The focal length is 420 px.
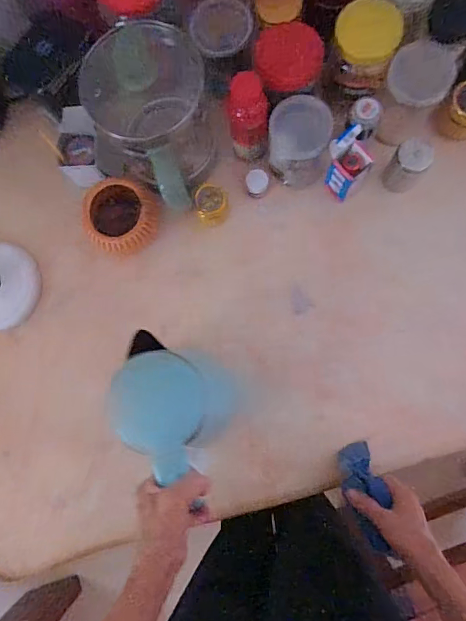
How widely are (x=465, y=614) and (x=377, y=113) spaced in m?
0.59

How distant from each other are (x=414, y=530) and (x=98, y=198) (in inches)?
23.36

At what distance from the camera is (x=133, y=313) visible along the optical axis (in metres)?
0.68

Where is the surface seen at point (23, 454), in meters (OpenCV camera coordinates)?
(-0.331, 0.227, 0.667)

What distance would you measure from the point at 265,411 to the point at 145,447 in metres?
0.26

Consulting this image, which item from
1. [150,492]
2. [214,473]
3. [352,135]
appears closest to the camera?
[150,492]

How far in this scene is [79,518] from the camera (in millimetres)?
653

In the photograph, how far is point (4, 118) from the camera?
0.68 m

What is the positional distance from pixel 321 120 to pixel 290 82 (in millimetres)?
62

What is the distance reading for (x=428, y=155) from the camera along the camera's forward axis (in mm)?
568

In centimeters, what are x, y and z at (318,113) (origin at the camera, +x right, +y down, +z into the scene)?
(11.3, -26.0, 55.7)

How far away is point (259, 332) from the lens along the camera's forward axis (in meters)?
0.66

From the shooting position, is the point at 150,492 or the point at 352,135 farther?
the point at 352,135

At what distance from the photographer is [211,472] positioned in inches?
24.81

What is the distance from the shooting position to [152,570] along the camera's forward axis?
1.250 ft

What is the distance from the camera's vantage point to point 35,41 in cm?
58.6

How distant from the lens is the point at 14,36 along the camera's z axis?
1.926 ft

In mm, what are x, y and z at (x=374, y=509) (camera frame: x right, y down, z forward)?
(170, 239, 509)

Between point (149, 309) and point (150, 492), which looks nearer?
point (150, 492)

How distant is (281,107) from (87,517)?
66.4 centimetres

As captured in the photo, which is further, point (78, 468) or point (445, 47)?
point (78, 468)

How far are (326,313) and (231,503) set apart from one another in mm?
316

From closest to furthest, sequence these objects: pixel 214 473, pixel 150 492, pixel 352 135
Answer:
pixel 150 492
pixel 352 135
pixel 214 473
